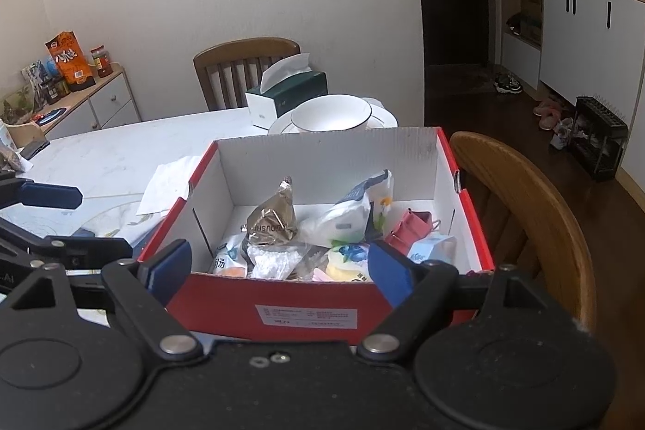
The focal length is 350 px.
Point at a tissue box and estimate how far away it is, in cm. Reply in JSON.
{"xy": [300, 87], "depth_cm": 65.1}
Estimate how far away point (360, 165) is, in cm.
41.7
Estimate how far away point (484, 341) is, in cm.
5.1
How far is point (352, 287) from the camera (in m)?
0.224
